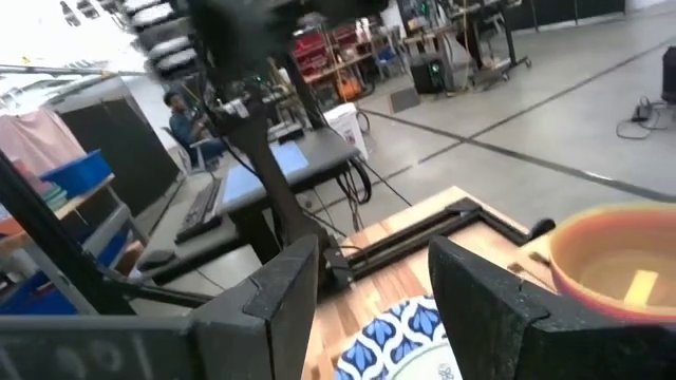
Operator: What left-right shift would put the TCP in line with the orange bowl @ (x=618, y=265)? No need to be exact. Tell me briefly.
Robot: Probably 234 mm right.
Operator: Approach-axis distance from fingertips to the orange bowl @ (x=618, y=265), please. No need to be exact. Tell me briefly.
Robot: 165 mm from the fingertips.
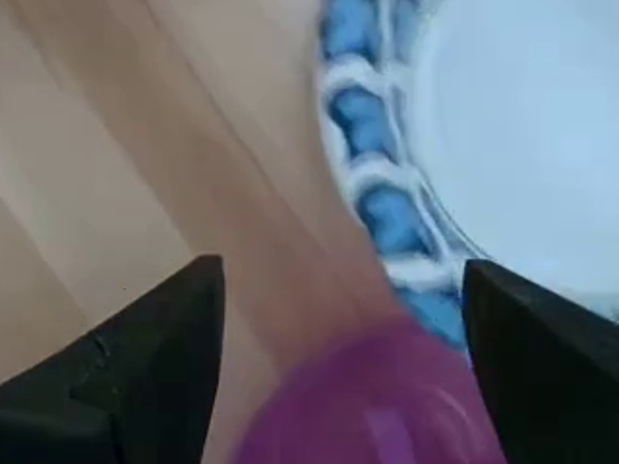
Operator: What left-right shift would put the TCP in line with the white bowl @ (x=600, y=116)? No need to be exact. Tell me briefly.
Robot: Probably 86 mm right.
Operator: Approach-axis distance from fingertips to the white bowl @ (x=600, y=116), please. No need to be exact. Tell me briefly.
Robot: 95 mm from the fingertips.
